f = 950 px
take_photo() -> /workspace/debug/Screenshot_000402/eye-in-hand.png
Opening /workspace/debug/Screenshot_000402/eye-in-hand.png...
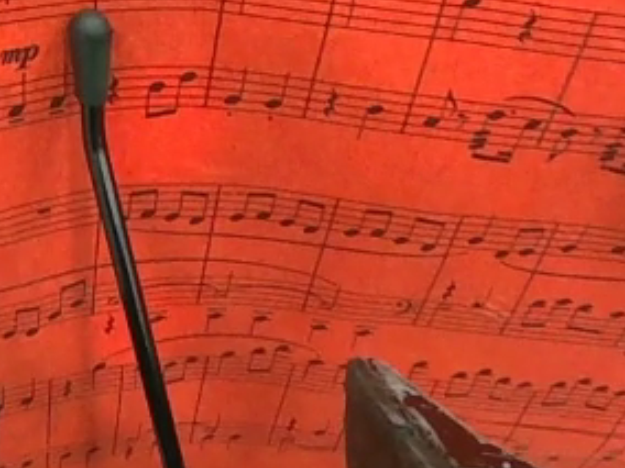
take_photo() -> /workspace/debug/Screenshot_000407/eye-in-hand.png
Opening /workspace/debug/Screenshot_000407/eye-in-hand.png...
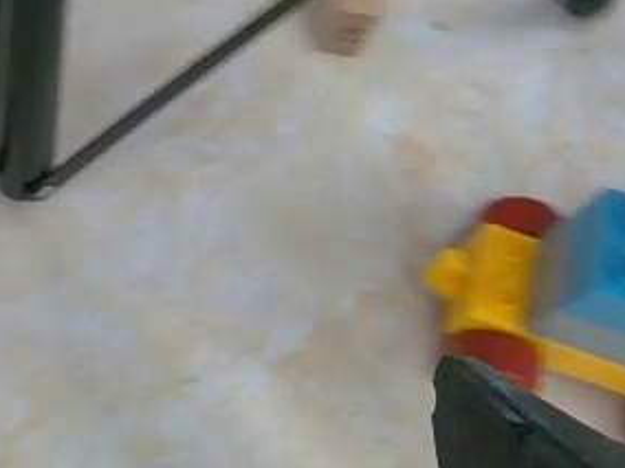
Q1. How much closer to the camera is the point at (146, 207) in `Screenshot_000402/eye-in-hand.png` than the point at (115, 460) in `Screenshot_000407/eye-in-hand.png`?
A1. 0.119 metres

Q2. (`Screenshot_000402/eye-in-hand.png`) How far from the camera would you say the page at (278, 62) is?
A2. About 0.135 metres

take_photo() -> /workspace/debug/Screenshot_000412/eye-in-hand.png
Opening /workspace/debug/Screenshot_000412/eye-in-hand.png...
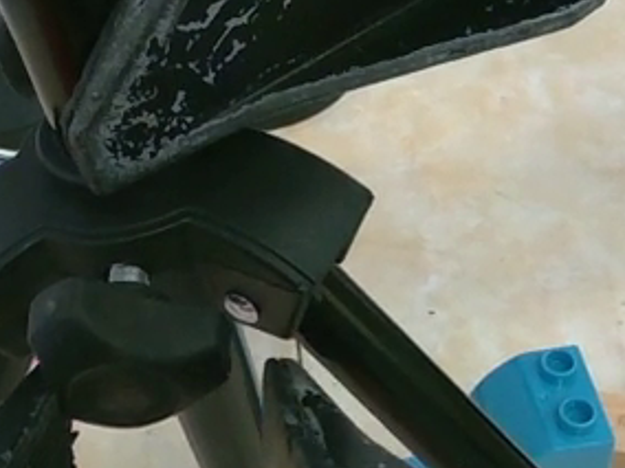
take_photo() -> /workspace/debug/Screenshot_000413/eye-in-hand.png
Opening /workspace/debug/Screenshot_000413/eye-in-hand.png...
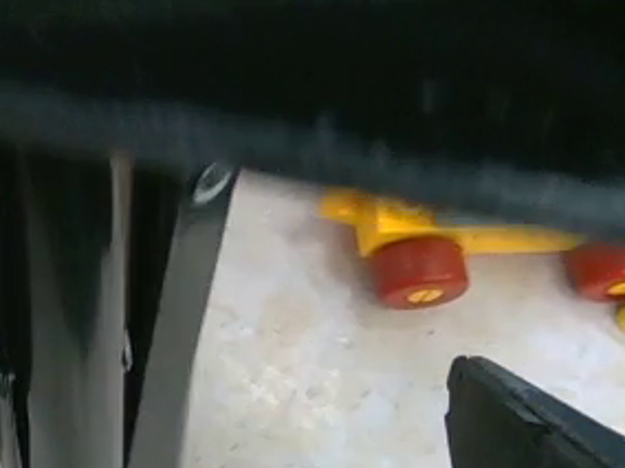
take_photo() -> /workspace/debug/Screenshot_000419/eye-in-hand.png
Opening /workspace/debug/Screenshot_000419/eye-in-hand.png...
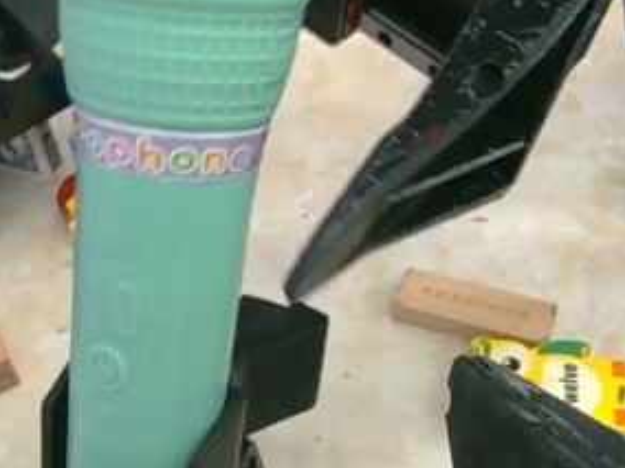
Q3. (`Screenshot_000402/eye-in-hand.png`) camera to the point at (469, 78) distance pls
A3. About 0.140 metres

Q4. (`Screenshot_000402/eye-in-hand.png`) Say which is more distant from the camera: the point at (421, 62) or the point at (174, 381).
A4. The point at (174, 381)

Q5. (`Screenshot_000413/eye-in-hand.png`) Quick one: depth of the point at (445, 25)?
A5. About 0.050 metres

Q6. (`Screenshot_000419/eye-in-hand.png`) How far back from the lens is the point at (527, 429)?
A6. About 0.121 metres

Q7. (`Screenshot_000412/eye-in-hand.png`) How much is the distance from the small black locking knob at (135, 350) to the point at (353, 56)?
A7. About 0.053 metres

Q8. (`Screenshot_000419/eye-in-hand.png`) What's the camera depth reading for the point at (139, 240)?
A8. About 0.170 metres

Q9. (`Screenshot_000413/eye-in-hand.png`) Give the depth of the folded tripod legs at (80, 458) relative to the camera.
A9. About 0.118 metres

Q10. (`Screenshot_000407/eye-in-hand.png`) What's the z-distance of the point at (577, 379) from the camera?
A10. About 0.315 metres

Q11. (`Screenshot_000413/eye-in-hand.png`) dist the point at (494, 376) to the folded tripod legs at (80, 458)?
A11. About 0.059 metres

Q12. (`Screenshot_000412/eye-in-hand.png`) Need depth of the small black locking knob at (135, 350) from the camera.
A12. About 0.123 metres

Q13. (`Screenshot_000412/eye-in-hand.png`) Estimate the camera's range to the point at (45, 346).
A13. About 0.124 metres

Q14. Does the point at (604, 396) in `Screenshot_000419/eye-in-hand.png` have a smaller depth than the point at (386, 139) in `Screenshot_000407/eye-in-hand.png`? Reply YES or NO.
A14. NO

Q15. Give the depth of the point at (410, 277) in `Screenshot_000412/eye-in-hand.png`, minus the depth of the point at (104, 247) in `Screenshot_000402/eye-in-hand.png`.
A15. 0.291 metres

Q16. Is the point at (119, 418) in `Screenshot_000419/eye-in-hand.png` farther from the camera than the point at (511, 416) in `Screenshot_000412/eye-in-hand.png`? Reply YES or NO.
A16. NO

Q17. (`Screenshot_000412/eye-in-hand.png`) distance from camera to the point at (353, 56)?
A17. About 0.140 metres

